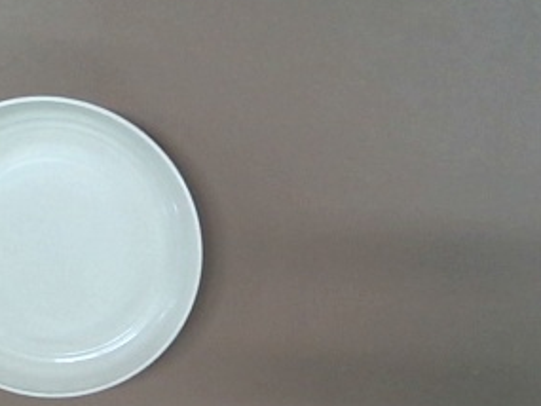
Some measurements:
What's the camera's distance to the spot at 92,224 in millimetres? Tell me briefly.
Somewhere near 471 mm.

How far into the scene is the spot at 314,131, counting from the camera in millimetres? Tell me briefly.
Somewhere near 488 mm.

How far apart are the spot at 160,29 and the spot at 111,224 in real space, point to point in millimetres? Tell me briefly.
Straight line: 127 mm.

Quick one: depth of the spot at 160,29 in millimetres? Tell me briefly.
Maybe 464 mm.

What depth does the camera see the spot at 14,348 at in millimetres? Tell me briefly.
About 476 mm from the camera.

